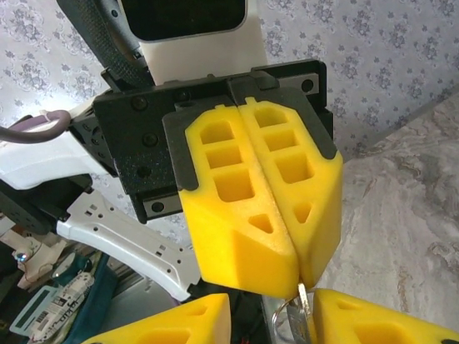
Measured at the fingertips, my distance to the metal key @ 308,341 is 1.4 centimetres.
